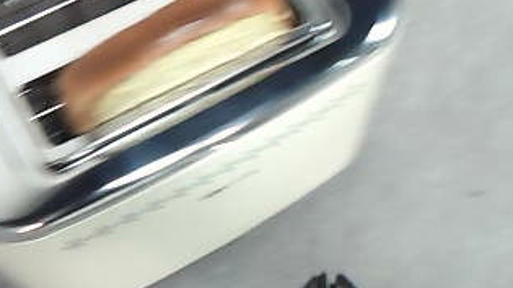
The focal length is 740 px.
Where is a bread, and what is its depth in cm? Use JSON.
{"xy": [241, 12], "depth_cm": 33.5}
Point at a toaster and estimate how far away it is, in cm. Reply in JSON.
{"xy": [85, 215], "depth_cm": 33.2}
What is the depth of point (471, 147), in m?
0.555
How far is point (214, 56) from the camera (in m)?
0.342
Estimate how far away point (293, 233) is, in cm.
51.6
